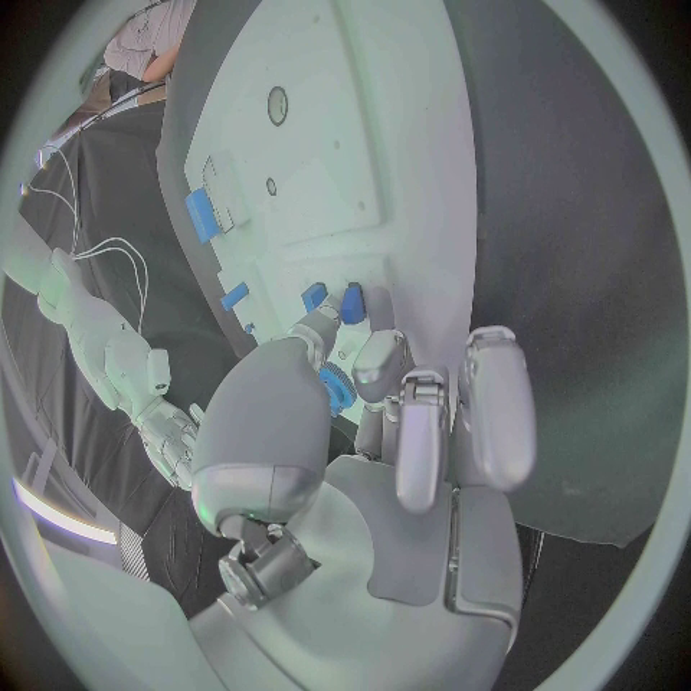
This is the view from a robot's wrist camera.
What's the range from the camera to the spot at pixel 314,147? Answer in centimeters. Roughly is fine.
About 9 cm

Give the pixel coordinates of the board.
331,160

